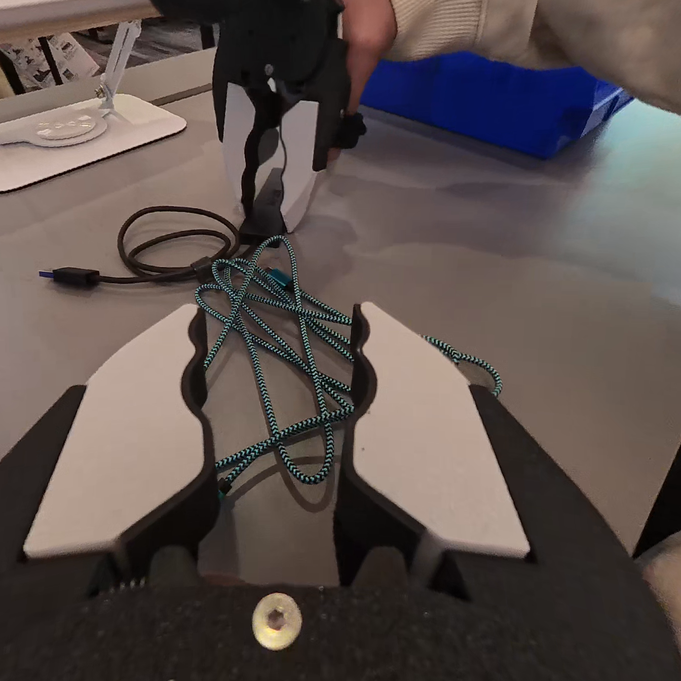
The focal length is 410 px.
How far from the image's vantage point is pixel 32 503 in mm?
60

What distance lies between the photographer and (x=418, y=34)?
26.6cm

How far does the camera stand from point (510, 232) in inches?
13.20

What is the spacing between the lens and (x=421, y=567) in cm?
6.8

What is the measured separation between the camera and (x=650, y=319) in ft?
0.914

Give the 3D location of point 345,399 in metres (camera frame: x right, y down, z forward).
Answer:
(0.000, 0.031, 0.218)

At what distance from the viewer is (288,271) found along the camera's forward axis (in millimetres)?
283

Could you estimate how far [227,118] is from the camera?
0.279m

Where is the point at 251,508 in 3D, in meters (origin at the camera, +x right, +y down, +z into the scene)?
(-0.040, 0.073, 0.174)

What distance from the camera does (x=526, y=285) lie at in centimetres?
29.3

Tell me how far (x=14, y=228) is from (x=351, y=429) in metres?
0.357

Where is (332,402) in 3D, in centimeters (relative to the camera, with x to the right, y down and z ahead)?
(-0.7, 3.2, 21.5)

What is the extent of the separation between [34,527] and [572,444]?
22.0 centimetres

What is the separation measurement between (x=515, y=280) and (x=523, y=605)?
264mm

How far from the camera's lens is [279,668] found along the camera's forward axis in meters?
0.045
